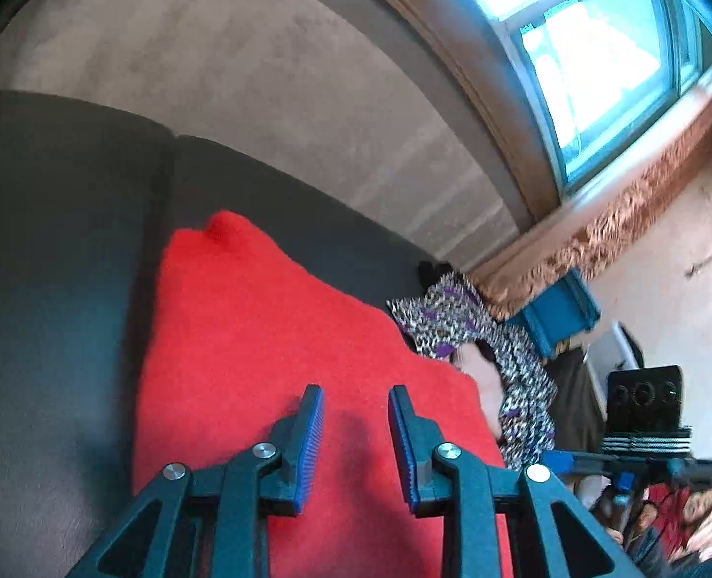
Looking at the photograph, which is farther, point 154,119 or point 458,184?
point 458,184

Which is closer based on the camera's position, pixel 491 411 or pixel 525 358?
pixel 491 411

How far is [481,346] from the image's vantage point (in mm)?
437

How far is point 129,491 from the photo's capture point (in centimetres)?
9.5

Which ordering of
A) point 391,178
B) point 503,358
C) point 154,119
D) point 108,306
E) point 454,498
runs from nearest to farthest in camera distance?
point 454,498
point 108,306
point 154,119
point 503,358
point 391,178

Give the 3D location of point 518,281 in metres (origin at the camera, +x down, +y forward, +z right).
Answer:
(-0.026, 0.774, 0.465)

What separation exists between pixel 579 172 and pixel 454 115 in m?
0.602

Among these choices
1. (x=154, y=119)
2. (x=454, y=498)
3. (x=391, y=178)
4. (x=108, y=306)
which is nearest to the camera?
(x=454, y=498)

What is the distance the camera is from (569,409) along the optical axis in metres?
0.685

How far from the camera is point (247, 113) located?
0.363 meters

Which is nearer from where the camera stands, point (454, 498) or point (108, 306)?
point (454, 498)

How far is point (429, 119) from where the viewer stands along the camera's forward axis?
18.38 inches

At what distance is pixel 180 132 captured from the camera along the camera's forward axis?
340 mm

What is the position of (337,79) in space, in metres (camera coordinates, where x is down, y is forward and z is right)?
(-0.309, 0.365, -0.028)

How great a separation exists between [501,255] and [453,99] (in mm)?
522

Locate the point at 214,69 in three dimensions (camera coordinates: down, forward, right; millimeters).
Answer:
(-296, 287, -186)

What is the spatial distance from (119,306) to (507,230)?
94.0 cm

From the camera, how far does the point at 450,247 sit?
2.641 ft

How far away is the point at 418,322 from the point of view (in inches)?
16.60

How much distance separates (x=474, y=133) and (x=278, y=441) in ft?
2.026

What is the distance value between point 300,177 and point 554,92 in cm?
73.9

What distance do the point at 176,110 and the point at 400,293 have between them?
1.452ft

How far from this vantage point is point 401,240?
25.39 inches
